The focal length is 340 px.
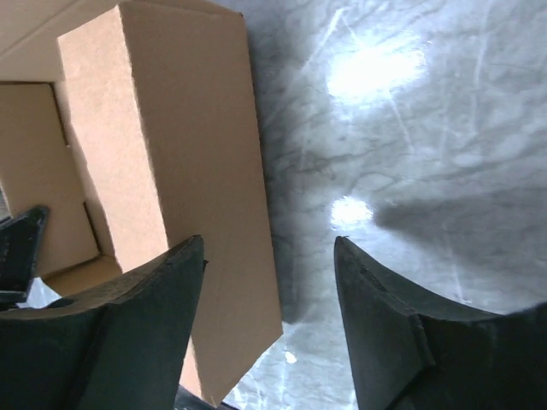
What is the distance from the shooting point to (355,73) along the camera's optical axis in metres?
0.146

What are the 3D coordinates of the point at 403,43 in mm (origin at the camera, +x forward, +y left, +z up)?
(132, -49, 63)

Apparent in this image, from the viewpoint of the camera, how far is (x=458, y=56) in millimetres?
122

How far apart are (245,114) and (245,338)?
0.401 ft

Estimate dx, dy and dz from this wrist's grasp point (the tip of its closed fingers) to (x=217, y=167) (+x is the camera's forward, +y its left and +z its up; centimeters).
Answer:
(0.9, 2.4, 3.5)

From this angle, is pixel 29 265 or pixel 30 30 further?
pixel 29 265

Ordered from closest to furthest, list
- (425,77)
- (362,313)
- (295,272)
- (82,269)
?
1. (362,313)
2. (425,77)
3. (295,272)
4. (82,269)

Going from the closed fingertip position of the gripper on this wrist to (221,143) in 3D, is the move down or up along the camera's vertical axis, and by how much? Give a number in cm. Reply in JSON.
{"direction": "up", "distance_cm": 4.7}

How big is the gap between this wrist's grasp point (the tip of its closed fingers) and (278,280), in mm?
72

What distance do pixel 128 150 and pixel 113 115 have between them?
1.6 cm

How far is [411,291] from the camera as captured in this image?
8.5cm

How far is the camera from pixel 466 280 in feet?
0.473

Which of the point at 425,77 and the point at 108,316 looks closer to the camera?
the point at 108,316

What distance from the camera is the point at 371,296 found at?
8.7 cm

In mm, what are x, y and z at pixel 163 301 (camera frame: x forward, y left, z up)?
(98, 34, -29)

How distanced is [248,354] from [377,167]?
12.6 centimetres

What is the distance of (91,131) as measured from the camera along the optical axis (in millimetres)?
154

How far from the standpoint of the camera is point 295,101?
0.168 metres

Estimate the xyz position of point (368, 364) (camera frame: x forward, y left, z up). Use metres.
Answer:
(0.090, -0.024, -0.043)

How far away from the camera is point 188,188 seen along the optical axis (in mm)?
146

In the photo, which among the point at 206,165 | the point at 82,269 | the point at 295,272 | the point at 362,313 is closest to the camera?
the point at 362,313

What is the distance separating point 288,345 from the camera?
0.227 m

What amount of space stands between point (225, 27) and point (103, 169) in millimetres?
86

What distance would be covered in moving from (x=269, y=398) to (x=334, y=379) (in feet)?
0.252

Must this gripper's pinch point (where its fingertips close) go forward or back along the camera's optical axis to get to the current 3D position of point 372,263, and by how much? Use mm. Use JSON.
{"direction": "back", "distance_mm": 41}

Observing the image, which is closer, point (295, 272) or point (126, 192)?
point (126, 192)
